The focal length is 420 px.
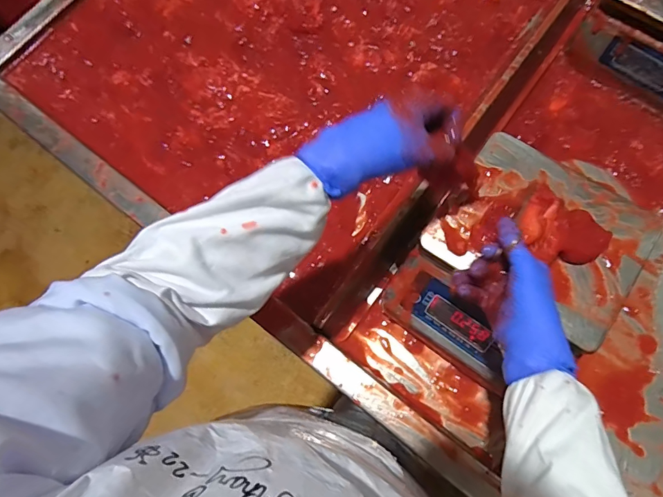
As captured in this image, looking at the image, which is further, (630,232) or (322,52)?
(322,52)

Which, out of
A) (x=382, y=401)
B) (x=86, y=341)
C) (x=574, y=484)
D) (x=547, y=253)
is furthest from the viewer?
(x=382, y=401)

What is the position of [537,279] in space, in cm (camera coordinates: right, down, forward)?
(18.6, 2.8, 36.8)

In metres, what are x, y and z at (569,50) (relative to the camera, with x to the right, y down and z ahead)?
(0.377, -0.314, 0.640)

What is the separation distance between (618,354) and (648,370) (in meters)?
0.041

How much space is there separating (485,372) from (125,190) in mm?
567

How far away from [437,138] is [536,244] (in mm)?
168

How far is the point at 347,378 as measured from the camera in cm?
52.8

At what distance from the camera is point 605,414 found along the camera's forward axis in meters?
0.508

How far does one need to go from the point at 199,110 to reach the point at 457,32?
44.0 cm

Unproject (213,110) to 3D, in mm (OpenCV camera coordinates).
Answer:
(-183, -216, 681)

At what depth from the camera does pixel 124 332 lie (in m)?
0.271

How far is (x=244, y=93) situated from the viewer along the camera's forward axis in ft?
2.269

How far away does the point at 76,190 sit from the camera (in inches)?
64.28

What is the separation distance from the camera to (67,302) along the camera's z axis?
280mm

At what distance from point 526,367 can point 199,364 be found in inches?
46.83

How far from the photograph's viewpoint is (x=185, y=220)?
345mm

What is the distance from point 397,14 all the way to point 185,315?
2.026ft

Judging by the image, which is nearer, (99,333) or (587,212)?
(99,333)

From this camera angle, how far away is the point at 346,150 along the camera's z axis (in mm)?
351

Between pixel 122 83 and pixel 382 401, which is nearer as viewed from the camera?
pixel 382 401

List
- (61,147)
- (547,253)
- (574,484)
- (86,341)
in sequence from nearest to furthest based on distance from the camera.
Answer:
(86,341), (574,484), (547,253), (61,147)

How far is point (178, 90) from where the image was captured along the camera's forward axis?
0.701m
